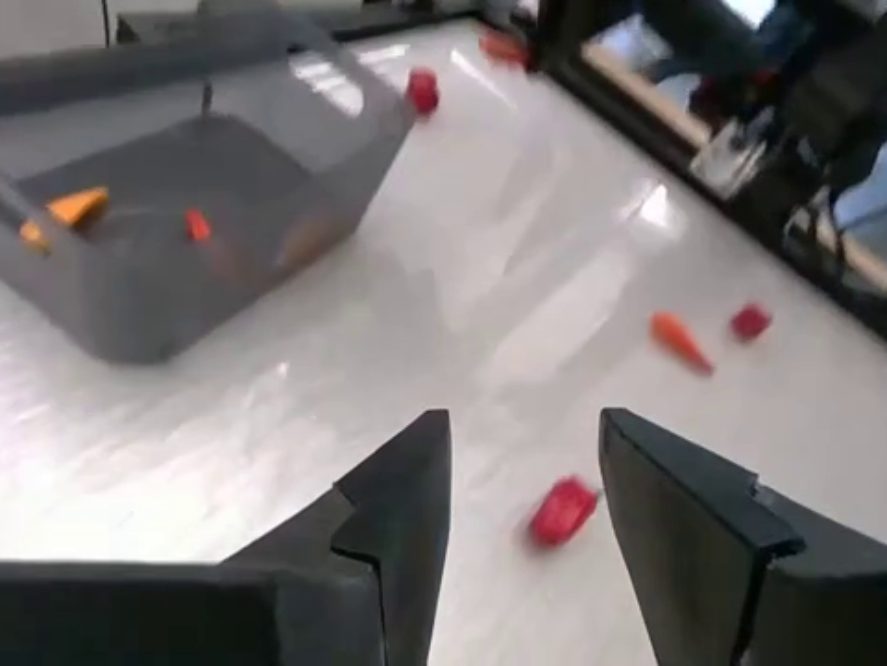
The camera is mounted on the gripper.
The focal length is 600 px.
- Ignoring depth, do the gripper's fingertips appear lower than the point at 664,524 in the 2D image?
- No.
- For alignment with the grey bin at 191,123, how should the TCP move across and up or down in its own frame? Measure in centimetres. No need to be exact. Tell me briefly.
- You'd move 18 cm to the left and 6 cm up.
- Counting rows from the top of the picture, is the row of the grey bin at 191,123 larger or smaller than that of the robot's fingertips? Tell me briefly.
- The row number is smaller for the grey bin at 191,123.
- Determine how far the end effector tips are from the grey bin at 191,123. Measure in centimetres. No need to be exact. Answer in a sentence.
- The straight-line distance between the gripper tips and the grey bin at 191,123 is 35 cm.
